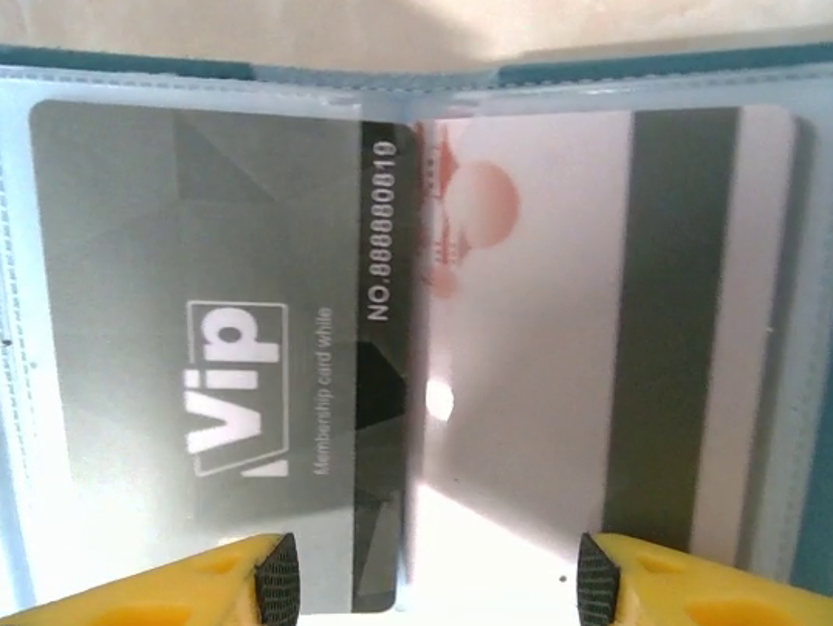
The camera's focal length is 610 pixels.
Query: Checking alignment with the white credit card near x=559, y=343: does the arm go left or right?
Result: Right
Query: Tell the distance of the fingers tips to the grey vip card near x=172, y=265. I need it in inches.
Result: Around 2.4in
Query: Along the line the hand is pointing, how far ahead of the fingertips does the white credit card near x=559, y=343 lie? I need it in inches.
Result: Around 0.5in
